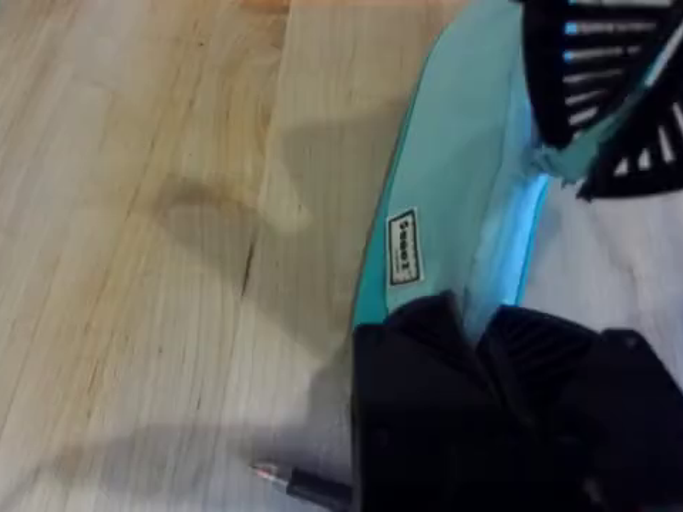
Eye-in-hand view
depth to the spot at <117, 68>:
31 centimeters
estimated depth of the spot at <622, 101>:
14 centimeters
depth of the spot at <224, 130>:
30 centimeters
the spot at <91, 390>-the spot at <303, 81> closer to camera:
The spot at <91, 390>
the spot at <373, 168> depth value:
30 centimeters
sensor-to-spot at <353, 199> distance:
29 centimeters
